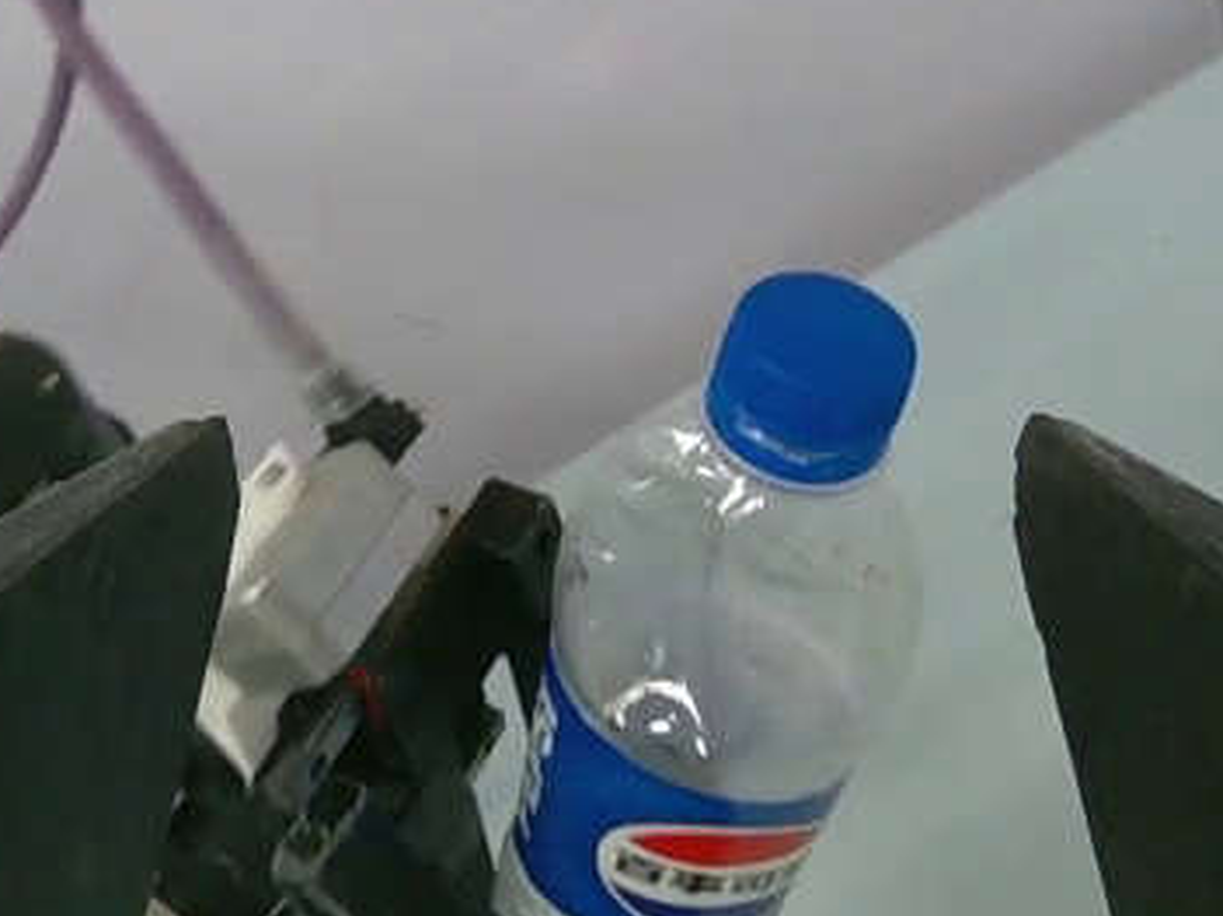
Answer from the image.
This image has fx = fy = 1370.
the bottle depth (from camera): 23.1 centimetres
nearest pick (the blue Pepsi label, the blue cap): the blue cap
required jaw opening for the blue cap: 2.9 centimetres
